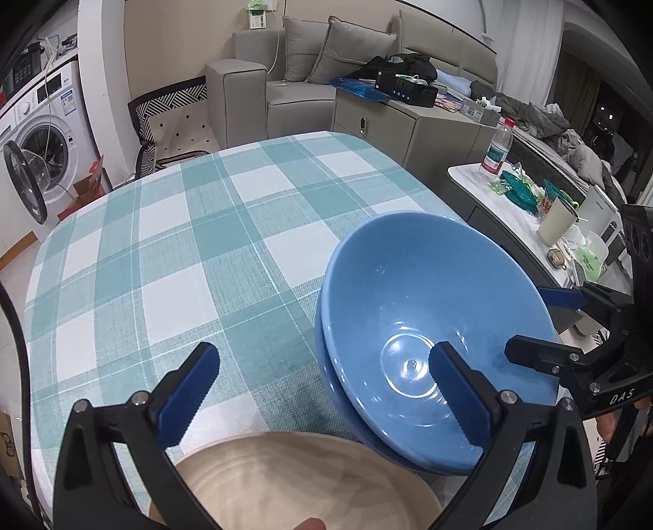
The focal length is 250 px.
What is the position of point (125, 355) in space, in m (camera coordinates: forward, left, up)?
(0.168, 0.187, -0.079)

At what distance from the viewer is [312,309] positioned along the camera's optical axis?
225mm

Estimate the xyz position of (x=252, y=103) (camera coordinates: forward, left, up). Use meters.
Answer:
(0.813, 0.289, 0.675)

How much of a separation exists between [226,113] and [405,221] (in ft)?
3.22

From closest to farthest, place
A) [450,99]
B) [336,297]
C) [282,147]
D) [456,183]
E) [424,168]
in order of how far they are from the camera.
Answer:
[336,297]
[282,147]
[456,183]
[424,168]
[450,99]

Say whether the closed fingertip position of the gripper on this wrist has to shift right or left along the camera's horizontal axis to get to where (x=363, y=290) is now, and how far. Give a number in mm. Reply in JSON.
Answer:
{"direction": "right", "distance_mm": 25}

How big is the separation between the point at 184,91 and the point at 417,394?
179.8cm

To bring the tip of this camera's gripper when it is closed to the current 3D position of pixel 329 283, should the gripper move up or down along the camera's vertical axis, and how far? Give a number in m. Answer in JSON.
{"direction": "up", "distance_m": 0.029}

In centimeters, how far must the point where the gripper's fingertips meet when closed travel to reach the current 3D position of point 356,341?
2.9

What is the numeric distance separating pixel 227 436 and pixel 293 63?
161.6 centimetres

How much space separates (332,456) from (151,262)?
262 mm

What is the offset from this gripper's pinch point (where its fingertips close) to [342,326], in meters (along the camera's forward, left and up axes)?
(0.004, -0.010, 0.005)

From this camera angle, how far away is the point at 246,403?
16.7 cm

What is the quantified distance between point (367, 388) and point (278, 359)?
0.267 feet

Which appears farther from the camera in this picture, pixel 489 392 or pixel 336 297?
pixel 336 297

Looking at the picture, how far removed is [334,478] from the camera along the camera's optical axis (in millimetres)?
126

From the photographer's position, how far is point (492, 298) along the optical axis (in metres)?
0.16

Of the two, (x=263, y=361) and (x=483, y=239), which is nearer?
(x=483, y=239)

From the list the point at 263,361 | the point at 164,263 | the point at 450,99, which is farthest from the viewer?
the point at 450,99

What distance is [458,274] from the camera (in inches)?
6.88

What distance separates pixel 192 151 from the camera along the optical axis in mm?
1231

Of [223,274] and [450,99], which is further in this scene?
[450,99]

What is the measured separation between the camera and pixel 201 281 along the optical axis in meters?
0.23

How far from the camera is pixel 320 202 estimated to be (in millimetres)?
318

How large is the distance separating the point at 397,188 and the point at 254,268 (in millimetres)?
248

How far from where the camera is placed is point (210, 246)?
0.839ft

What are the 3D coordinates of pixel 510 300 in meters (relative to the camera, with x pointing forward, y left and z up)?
(0.152, -0.142, -0.022)
